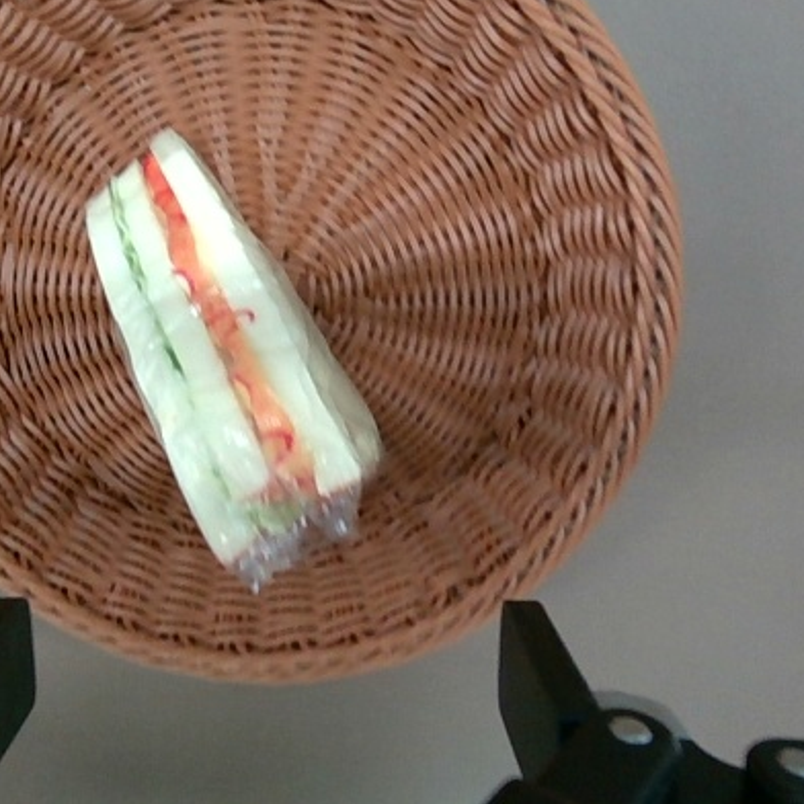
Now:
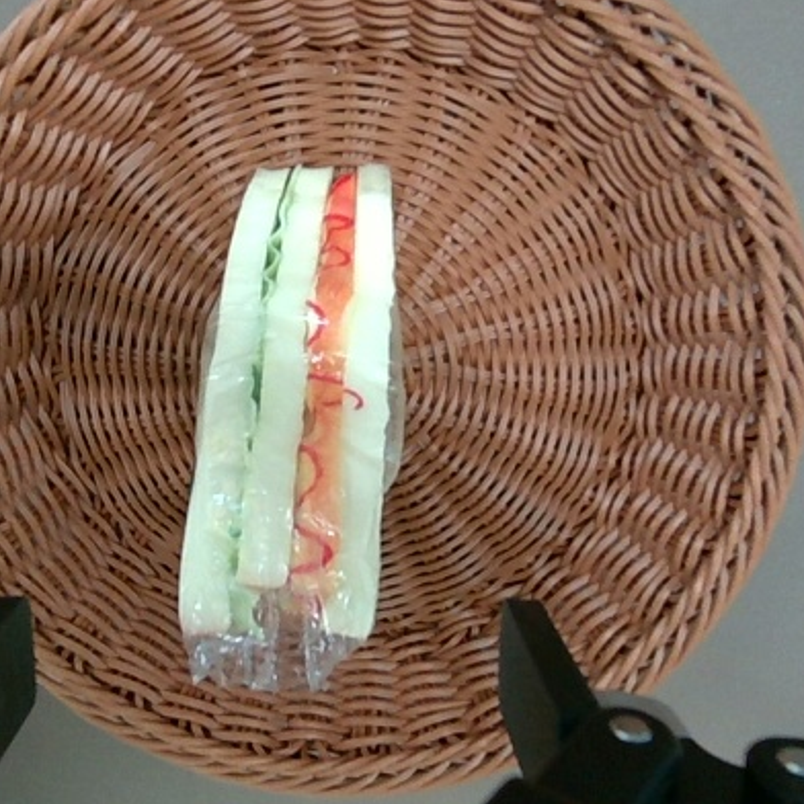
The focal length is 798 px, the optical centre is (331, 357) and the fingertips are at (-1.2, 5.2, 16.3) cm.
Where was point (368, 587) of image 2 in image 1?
[335, 442]
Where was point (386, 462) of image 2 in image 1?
[296, 343]
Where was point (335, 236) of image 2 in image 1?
[167, 209]
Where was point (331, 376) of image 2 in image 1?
[219, 311]
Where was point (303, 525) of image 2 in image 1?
[261, 432]
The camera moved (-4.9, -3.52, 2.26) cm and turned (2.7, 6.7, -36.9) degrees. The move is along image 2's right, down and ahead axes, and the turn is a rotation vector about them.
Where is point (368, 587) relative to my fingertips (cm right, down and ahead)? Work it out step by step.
In image 1: (335, 442)
Lens distortion: small
Without the rotation = (335, 442) rotated by (-2.7, -6.7, 36.9) degrees = (183, 435)
Parallax in x = 183 − 368 = -185 px
Pixels from centre = 183 − 331 = -148 px
Depth = (focal length × move right − pixels from centre × move ahead) / parallax = (798 × (-4.9) − (-148) × 2.26) / (-185) = (-3910.2 − (-334.48)) / (-185) = -3575.72 / (-185) = 19.3 cm
Right of the camera = (x − centre x) × depth / focal length = (368 − 331) × 19.3 / 798 = 0.9 cm
Down from the camera = (y − centre y) × depth / focal length = (587 − 357) × 19.3 / 798 = 5.6 cm
Offset = (right, down, depth) − fingertips = (0.9, 5.6, 19.3) − (-1.2, 5.2, 16.3) = (2.1, 0.4, 3.0) cm
Is that point where the fingertips would close? no
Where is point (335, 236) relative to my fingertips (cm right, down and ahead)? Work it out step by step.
In image 1: (167, 209)
Lens distortion: small
Without the rotation = (167, 209) rotated by (-2.7, -6.7, 36.9) degrees = (189, 144)
Parallax in x = 189 − 335 = -146 px
Pixels from centre = 189 − 331 = -142 px
Depth = (focal length × move right − pixels from centre × move ahead) / parallax = (798 × (-4.9) − (-142) × 2.26) / (-146) = (-3910.2 − (-320.92)) / (-146) = -3589.28 / (-146) = 24.6 cm
Right of the camera = (x − centre x) × depth / focal length = (335 − 331) × 24.6 / 798 = 0.1 cm
Down from the camera = (y − centre y) × depth / focal length = (236 − 357) × 24.6 / 798 = -3.7 cm
Offset = (right, down, depth) − fingertips = (0.1, -3.7, 24.6) − (-1.2, 5.2, 16.3) = (1.3, -8.9, 8.3) cm
Is that point where the fingertips would close? no
